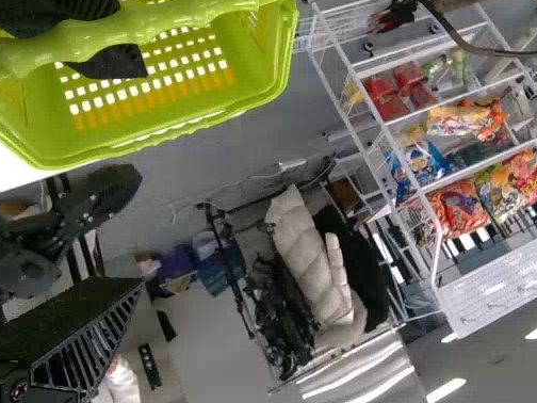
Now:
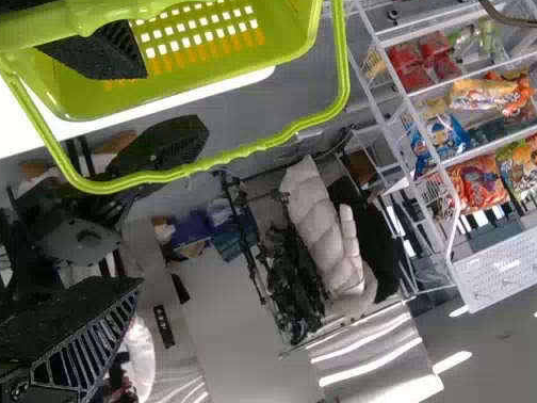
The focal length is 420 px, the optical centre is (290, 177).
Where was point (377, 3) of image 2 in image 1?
[352, 36]
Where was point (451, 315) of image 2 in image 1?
[442, 341]
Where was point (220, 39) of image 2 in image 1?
[189, 81]
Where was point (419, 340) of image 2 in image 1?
[411, 369]
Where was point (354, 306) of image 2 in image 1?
[344, 336]
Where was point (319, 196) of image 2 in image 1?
[305, 225]
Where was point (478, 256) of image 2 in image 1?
[464, 280]
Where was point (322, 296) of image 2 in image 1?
[311, 328]
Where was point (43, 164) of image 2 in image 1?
[20, 202]
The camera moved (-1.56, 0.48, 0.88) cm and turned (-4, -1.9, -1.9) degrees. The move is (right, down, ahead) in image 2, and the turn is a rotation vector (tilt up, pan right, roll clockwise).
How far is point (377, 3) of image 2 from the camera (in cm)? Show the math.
In image 1: (352, 36)
Lens distortion: small
Without the rotation = (352, 36) rotated by (4, 1.9, 1.9) degrees = (373, 4)
Disparity in x = 373 − 377 = -4 px, too small to triangulate
Depth ≈ 193.9 cm
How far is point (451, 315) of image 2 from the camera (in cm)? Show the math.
In image 1: (442, 341)
Lens distortion: small
Without the rotation = (442, 341) rotated by (4, 1.9, 1.9) degrees = (449, 315)
Disparity in x = 449 − 451 = -2 px, too small to triangulate
Depth ≈ 731.2 cm
